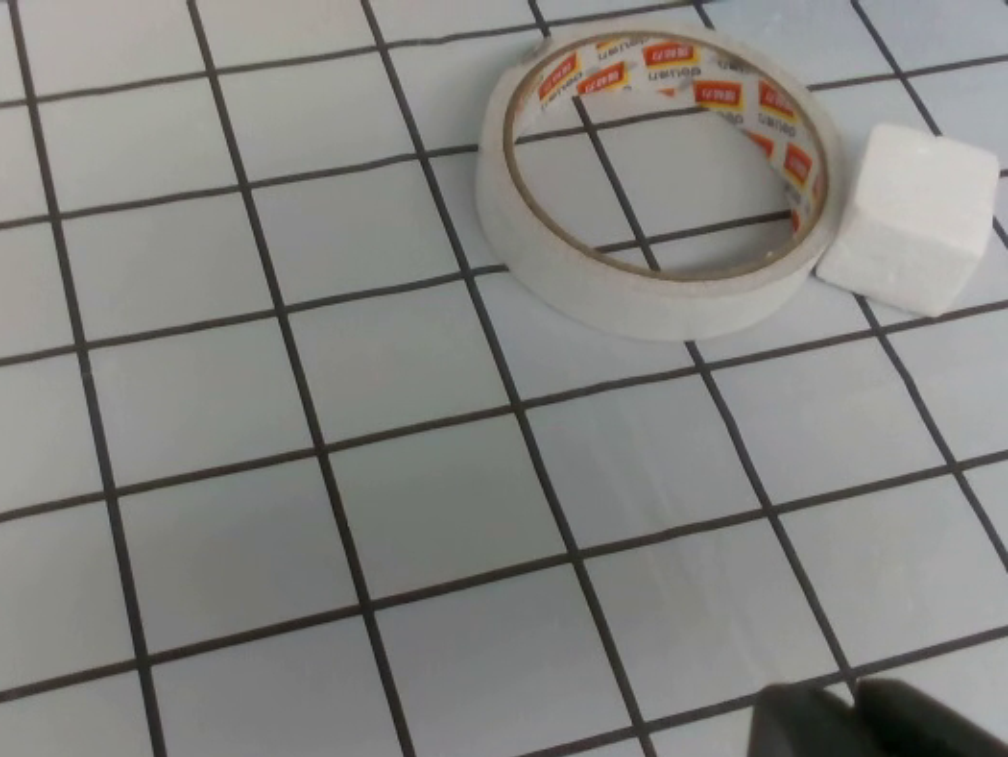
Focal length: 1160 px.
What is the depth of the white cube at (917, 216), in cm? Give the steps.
Physical size ≈ 5.0 cm
Endpoints: (883, 303), (949, 139)
Apparent size = √((949 − 883)² + (303 − 139)²) = 177 px
Depth = focal length × physical size ÷ apparent size = 1160 × 5.0 ÷ 177 = 32.8 cm
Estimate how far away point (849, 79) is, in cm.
38.7
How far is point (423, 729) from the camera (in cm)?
26.3
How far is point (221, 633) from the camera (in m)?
0.270
